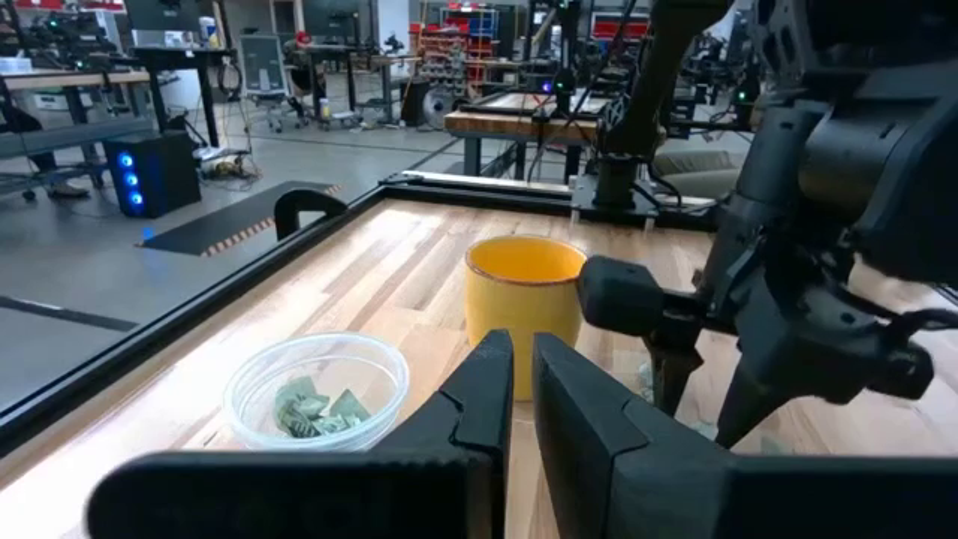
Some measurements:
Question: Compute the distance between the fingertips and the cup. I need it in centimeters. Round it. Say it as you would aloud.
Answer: Twenty-six centimetres.

